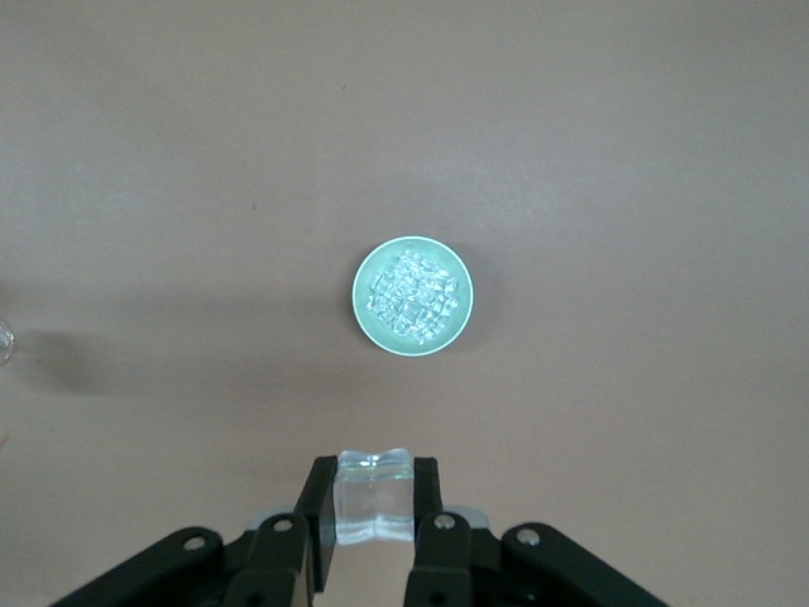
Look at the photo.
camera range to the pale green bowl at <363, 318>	56.8 cm.
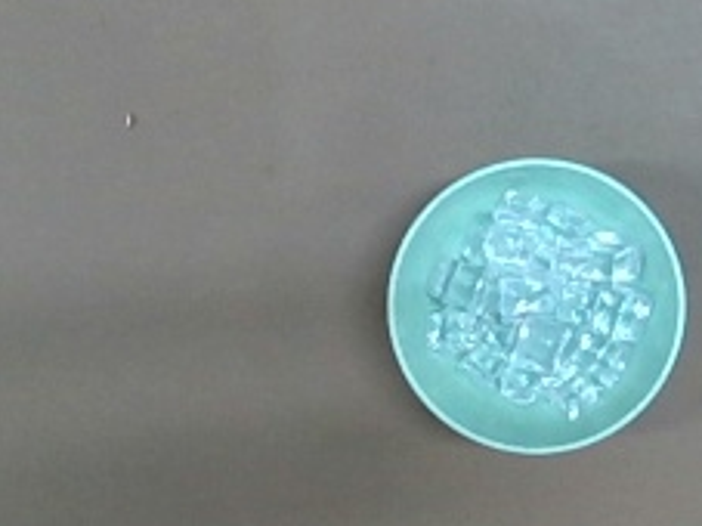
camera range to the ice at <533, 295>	56.9 cm.
